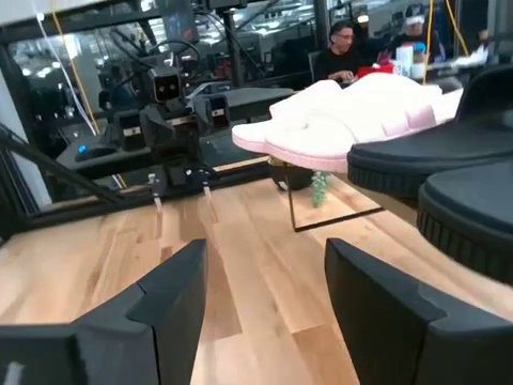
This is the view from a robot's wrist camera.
What is the vertical displacement of the pink slide near (330, 118) from the gripper axis in the tool frame in centimetres?
Answer: 1.3 centimeters up
To get my fingers lined up with the pink slide near (330, 118), which way and how far do I move sideways?
A: 6.4 centimeters left
B: 6.4 centimeters right
Answer: B
Along the gripper's pointing direction, how far is the fingertip plane from the pink slide near (330, 118)?
A: 26.9 centimeters
B: 9.7 centimeters
C: 13.6 centimeters
D: 19.1 centimeters
Answer: D
